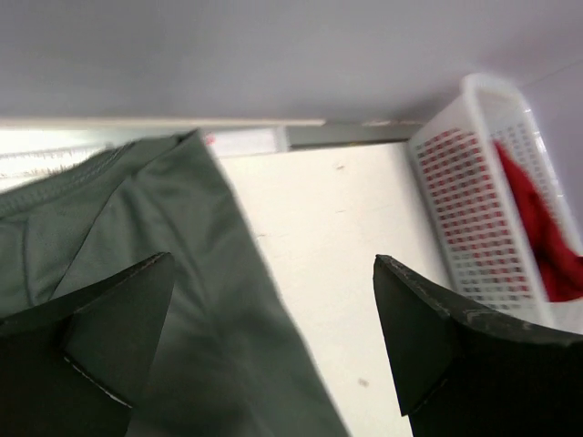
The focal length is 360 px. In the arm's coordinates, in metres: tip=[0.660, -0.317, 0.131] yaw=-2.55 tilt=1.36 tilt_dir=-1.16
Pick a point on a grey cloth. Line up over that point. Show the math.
Grey cloth: pixel (183, 301)
Spot straight below the gripper: (168, 298)
Error right in the image ≈ 0.009 m
Error up in the image ≈ -0.001 m
Image right, in the arm's axes = (cos(yaw), sin(yaw)) = (cos(-2.55), sin(-2.55)) = (-0.830, -0.558)
Image up, in the arm's axes = (-sin(yaw), cos(yaw)) = (0.558, -0.830)
Move = error right × image right + error up × image up = 0.009 × (-0.830, -0.558) + (-0.001) × (0.558, -0.830) = (-0.008, -0.004) m
Goal = tip + move = (0.660, -0.317) + (-0.008, -0.004) = (0.652, -0.321) m
Length of the move = √((-0.008)² + (-0.004)²) = 0.009 m
Lined up before the move (within 0.02 m)? 0.009 < 0.02, so yes
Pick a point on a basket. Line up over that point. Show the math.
Basket: pixel (455, 209)
Spot straight below the gripper: (168, 298)
Error right in the image ≈ 0.314 m
Error up in the image ≈ 0.139 m
Image right, in the arm's axes = (cos(yaw), sin(yaw)) = (cos(-2.55), sin(-2.55)) = (-0.830, -0.558)
Image up, in the arm's axes = (-sin(yaw), cos(yaw)) = (0.558, -0.830)
Move = error right × image right + error up × image up = 0.314 × (-0.830, -0.558) + 0.139 × (0.558, -0.830) = (-0.183, -0.291) m
Goal = tip + move = (0.660, -0.317) + (-0.183, -0.291) = (0.477, -0.608) m
Length of the move = √((-0.183)² + (-0.291)²) = 0.344 m
Lined up before the move (within 0.02 m)? 0.344 ≥ 0.02, so no
